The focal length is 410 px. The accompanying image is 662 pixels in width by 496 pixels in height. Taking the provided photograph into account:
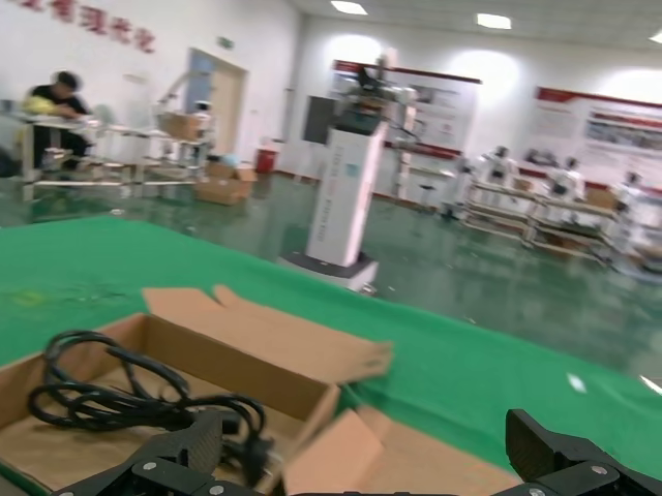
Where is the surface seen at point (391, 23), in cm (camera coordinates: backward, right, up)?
(-633.6, 91.8, 358.3)

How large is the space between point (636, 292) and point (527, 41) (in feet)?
12.761

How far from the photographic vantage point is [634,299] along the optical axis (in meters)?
4.187

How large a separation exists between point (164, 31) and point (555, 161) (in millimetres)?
5725

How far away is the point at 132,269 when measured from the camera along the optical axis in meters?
0.712

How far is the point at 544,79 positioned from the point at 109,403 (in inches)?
276.79

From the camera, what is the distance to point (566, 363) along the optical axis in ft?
2.157

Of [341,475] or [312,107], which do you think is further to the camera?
[312,107]

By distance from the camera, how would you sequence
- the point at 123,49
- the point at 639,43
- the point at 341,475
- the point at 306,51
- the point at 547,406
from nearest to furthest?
the point at 341,475 < the point at 547,406 < the point at 123,49 < the point at 639,43 < the point at 306,51

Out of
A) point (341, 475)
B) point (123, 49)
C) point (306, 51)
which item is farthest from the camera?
point (306, 51)

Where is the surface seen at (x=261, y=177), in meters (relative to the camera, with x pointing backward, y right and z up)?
(-7.019, -1.246, 1.268)

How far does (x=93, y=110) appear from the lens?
4492 mm

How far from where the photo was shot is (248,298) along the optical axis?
69.7 centimetres

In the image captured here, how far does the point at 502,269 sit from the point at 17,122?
4.961m

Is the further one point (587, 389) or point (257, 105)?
point (257, 105)

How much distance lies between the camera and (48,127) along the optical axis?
3669mm

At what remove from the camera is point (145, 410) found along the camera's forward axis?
343 millimetres

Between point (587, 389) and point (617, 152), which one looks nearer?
point (587, 389)

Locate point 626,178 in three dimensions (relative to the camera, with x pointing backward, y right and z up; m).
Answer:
(-5.807, 4.247, 1.048)

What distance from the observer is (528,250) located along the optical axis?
539.7cm

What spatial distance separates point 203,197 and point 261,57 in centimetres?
287.8

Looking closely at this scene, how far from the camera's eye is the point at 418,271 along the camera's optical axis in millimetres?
3761

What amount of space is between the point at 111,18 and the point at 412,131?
3868 millimetres
